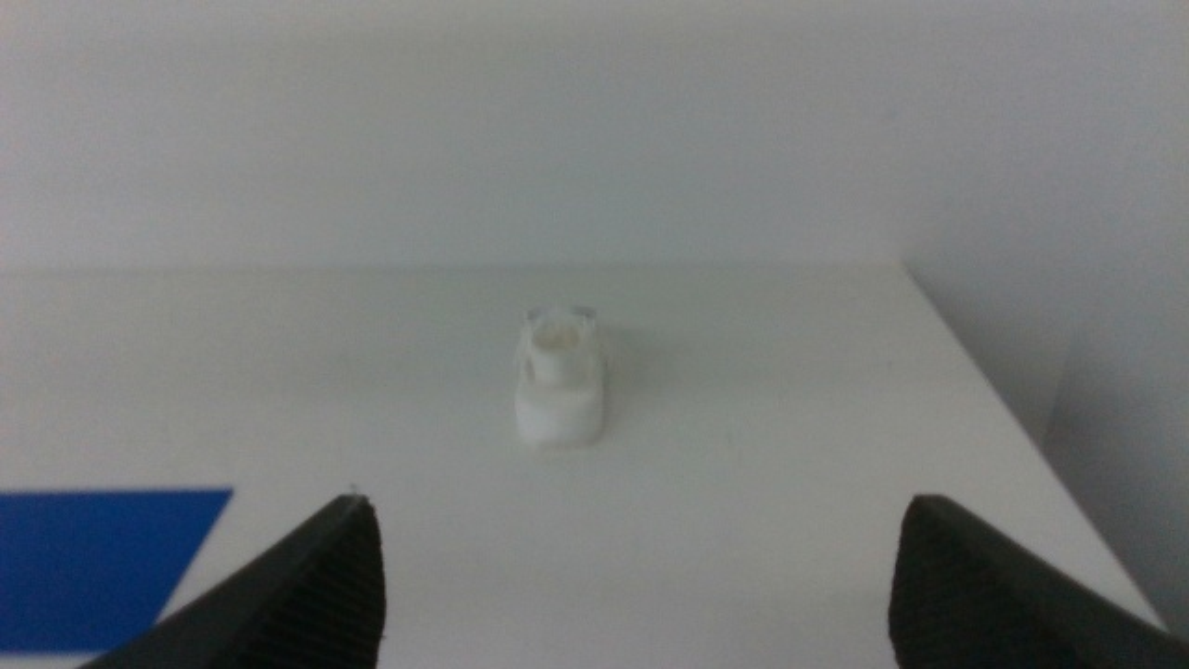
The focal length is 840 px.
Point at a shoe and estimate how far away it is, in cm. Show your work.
Position in the image: (560, 383)
Opposite edges: (517, 378), (606, 378)
Size in pixels = 606 − 517 = 89 px
Real size ≈ 4.7 cm
Depth = focal length × real size / size in pixels = 840 × 4.7 / 89 = 44.4 cm
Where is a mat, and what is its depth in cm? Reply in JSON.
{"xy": [93, 560], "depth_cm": 36.8}
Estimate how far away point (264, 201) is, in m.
0.62
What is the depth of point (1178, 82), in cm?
56.2
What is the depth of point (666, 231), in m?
0.64
